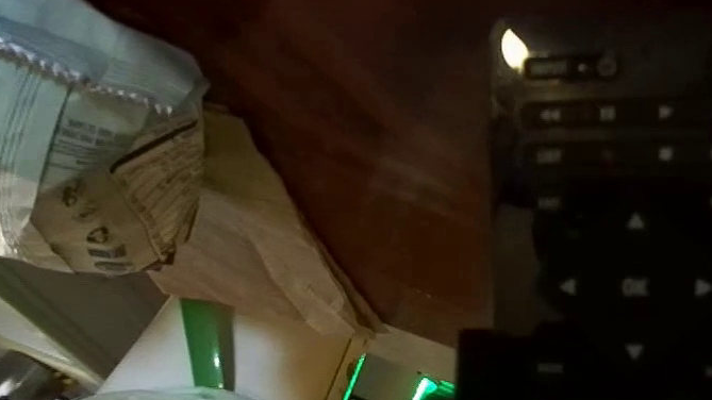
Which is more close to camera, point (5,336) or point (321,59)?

point (321,59)

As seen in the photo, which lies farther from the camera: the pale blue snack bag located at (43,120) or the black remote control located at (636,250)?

the pale blue snack bag

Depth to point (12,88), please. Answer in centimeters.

21.8 cm

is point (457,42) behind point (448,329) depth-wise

no

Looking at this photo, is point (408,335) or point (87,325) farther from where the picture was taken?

point (87,325)

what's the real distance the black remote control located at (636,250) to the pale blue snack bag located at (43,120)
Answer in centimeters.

15.5 cm

